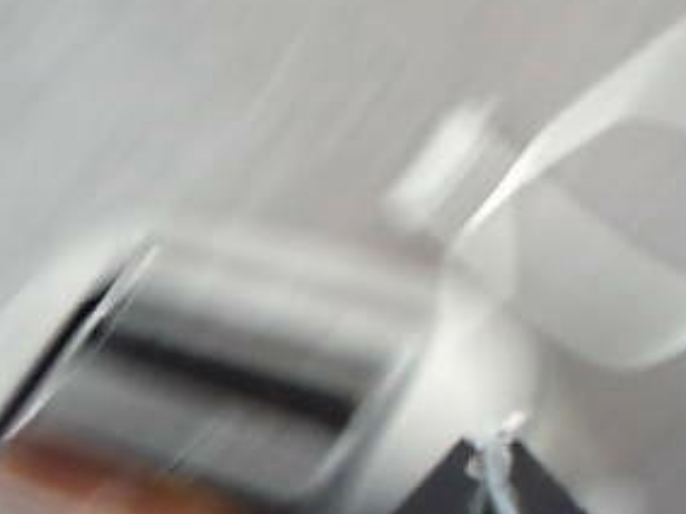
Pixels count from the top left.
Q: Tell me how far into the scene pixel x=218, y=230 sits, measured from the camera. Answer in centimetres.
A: About 73.7 centimetres.
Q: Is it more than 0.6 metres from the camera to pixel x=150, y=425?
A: No.
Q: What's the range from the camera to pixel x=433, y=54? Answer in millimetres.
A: About 748 millimetres.
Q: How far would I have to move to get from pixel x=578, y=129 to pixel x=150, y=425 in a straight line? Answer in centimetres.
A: About 34.7 centimetres.
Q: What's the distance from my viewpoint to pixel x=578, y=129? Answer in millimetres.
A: About 665 millimetres.
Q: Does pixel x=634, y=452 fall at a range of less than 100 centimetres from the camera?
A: Yes.
